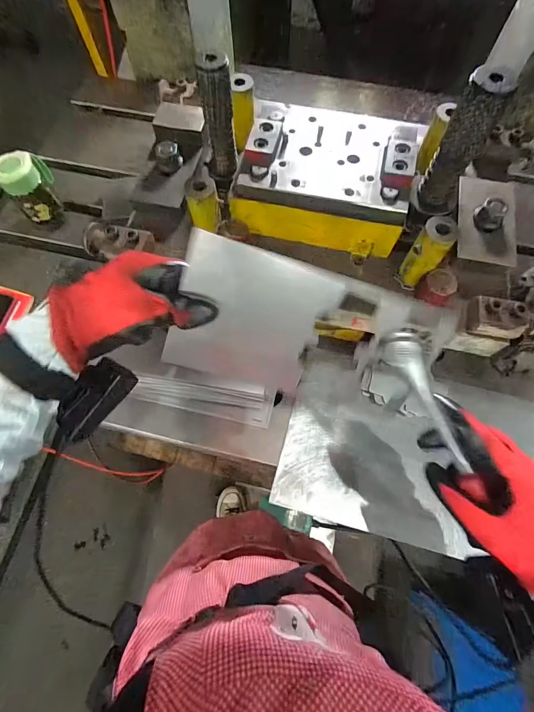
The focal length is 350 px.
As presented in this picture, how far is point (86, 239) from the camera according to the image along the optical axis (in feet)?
1.598

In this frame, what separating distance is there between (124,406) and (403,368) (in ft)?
1.483

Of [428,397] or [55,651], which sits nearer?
[428,397]

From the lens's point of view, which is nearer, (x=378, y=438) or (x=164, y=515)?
(x=378, y=438)

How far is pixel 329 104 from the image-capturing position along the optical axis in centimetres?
113.1

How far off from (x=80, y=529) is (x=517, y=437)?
1.496m

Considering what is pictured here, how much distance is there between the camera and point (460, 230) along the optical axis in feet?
1.642

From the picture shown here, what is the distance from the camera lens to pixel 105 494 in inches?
56.97

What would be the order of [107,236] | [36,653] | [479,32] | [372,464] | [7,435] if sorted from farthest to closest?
[479,32] → [36,653] → [372,464] → [107,236] → [7,435]

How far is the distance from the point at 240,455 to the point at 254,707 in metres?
0.372

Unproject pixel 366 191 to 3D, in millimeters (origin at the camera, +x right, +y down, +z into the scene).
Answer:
(126, -209, 440)

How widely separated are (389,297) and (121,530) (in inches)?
62.19

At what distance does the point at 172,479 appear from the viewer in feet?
4.189

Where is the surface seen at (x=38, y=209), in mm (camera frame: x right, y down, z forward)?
(-419, -269, 639)

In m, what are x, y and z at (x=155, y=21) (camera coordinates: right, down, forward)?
(-0.238, -0.713, 0.740)

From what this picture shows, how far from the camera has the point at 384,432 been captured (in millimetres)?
546

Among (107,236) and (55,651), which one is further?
(55,651)

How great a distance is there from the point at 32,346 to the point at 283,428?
0.384 m

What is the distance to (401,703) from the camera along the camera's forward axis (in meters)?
0.197

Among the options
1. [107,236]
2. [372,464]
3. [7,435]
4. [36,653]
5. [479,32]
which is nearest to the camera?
[7,435]

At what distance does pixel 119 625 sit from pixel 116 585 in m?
1.235

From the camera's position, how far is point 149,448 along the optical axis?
4.214 ft

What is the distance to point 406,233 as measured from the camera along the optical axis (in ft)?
1.618
